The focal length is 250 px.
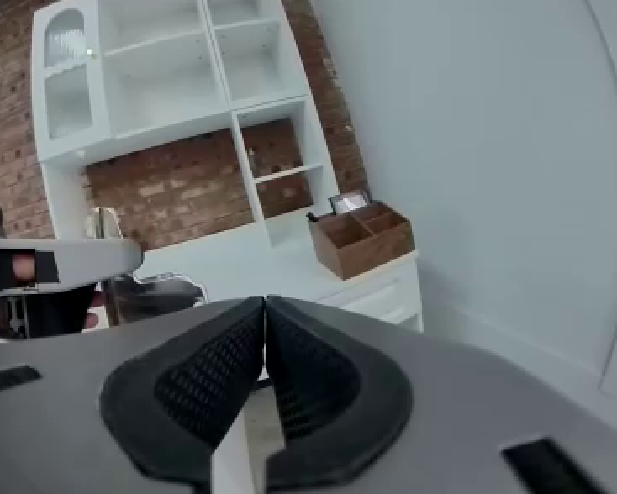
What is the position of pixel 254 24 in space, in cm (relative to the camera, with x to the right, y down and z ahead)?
(-17.4, -80.2, 67.7)

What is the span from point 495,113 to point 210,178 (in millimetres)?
1064

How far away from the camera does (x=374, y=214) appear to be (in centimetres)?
67.7

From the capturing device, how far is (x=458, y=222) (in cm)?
86.5

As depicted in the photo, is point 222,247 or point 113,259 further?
point 222,247

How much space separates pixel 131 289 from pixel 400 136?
1.031 meters

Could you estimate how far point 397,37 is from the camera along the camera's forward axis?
2.257 feet

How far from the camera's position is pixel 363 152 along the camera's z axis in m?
1.207

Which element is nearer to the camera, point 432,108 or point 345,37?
point 432,108

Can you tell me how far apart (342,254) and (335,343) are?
0.478 metres

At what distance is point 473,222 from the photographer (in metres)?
0.802

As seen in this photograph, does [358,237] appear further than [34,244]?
Yes

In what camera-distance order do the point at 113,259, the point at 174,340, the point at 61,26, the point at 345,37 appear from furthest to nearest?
the point at 345,37, the point at 61,26, the point at 113,259, the point at 174,340

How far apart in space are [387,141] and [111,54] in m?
1.160

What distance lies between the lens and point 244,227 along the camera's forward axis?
43.22 inches

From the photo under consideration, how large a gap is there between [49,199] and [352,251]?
3.213 feet

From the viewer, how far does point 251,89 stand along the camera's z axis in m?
0.939

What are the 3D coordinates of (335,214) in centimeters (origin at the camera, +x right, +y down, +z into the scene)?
(7.4, -8.6, 69.3)

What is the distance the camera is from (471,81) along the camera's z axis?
1.852 feet

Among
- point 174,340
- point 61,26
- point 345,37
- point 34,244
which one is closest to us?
point 174,340

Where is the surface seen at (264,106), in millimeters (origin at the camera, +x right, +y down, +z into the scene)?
(-140, -471, 759)

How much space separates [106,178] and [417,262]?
146.5cm

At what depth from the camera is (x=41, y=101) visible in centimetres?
48.9
